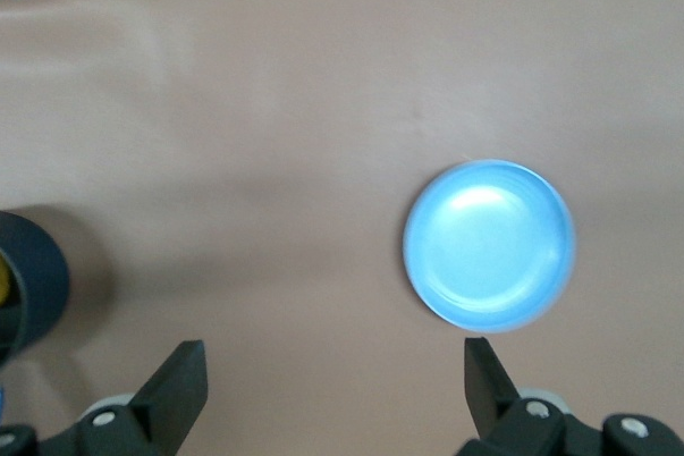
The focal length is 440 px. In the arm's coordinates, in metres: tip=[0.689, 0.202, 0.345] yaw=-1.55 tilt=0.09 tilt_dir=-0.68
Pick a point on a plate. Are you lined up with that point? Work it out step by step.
Plate: pixel (489, 243)
Where the gripper would land: (335, 222)
Gap right in the picture: about 0.183 m
Gap up in the picture: about -0.029 m
Picture right, in the arm's axes = (cos(yaw), sin(yaw)) = (cos(-1.55), sin(-1.55)) = (0.021, -1.000)
Picture up, in the arm's axes = (-sin(yaw), cos(yaw)) = (1.000, 0.021)
Move = gap right * picture right + gap up * picture up = 0.183 * (0.021, -1.000) + (-0.029) * (1.000, 0.021) = (-0.025, -0.184) m
Target = tip + move = (0.689, 0.202) + (-0.025, -0.184) = (0.664, 0.018) m
Distance to move = sqrt((-0.025)^2 + (-0.184)^2) = 0.186 m
Lined up (within 0.02 m)? 0.186 >= 0.02, so no
